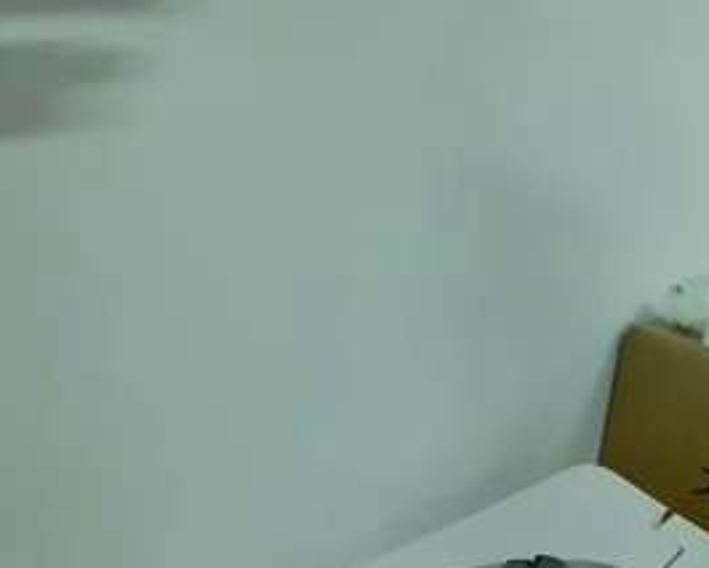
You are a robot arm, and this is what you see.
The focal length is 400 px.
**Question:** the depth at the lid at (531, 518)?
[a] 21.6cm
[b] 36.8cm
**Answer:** b

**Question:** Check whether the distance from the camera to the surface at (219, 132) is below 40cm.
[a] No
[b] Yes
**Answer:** b

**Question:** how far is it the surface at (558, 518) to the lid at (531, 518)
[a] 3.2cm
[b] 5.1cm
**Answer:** a

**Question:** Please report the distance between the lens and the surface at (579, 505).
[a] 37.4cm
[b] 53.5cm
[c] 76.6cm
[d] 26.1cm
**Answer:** a

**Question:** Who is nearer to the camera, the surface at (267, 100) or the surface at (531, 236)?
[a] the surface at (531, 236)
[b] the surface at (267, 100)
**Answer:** b

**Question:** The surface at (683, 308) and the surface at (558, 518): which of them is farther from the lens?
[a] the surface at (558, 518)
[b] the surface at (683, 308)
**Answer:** b

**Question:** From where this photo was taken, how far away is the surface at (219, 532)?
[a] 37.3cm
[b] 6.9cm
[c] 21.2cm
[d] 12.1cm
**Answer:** a

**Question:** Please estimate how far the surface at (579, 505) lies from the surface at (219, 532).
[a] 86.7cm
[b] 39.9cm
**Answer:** b

